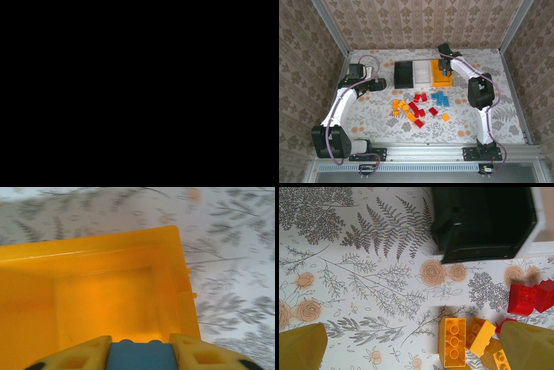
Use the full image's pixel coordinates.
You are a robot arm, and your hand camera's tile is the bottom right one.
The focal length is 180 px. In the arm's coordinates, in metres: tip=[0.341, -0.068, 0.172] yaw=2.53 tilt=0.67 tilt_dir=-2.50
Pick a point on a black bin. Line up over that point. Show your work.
Black bin: pixel (486, 207)
Spot straight below the gripper: (385, 310)
Error right in the picture ≈ 0.168 m
Error up in the picture ≈ 0.169 m
Picture right, in the arm's axes = (cos(yaw), sin(yaw)) = (cos(2.53), sin(2.53)) = (-0.819, 0.574)
Picture up, in the arm's axes = (-sin(yaw), cos(yaw)) = (-0.574, -0.819)
Move = error right * picture right + error up * picture up = 0.168 * (-0.819, 0.574) + 0.169 * (-0.574, -0.819) = (-0.235, -0.042) m
Target = tip + move = (0.341, -0.068) + (-0.235, -0.042) = (0.106, -0.110) m
Length of the move = sqrt((-0.235)^2 + (-0.042)^2) = 0.239 m
Lined up before moving (within 0.02 m)? 0.239 >= 0.02, so no
